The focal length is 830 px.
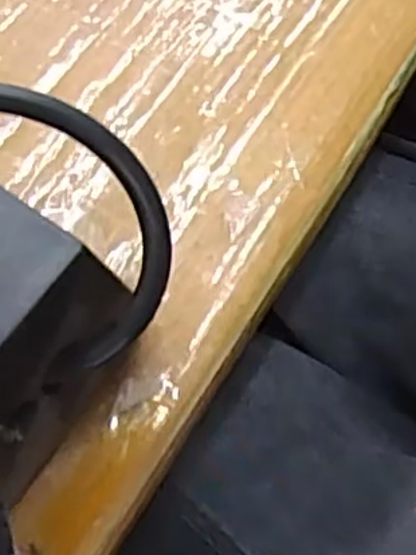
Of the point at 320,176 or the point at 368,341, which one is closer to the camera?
the point at 320,176

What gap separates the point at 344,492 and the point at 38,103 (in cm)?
23.9

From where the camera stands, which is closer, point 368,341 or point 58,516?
point 58,516

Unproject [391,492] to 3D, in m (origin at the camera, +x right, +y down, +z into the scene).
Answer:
(0.075, 0.087, 0.359)

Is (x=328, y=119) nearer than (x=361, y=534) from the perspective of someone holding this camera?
Yes

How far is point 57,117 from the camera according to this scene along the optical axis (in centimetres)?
16.3

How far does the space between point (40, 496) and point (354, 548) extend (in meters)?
0.193

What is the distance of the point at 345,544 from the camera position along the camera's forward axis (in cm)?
34.5

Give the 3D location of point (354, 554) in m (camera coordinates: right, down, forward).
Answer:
(0.057, 0.107, 0.345)

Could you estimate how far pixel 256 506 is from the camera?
1.121 feet

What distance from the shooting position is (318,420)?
36.8 cm

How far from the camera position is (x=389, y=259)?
387 millimetres

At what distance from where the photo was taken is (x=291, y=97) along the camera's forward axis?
0.232 meters

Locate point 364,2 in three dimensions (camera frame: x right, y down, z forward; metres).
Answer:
(0.047, -0.082, 0.242)

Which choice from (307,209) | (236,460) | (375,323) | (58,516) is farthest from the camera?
(375,323)

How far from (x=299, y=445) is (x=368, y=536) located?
43mm

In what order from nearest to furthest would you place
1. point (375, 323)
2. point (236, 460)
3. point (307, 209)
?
point (307, 209)
point (236, 460)
point (375, 323)

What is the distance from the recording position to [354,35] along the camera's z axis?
0.239 meters

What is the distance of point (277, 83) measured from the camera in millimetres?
234

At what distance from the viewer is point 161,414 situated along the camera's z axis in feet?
0.646

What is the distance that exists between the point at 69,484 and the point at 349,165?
0.355 feet

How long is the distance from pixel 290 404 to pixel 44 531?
0.630ft

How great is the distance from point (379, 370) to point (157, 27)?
0.224 metres
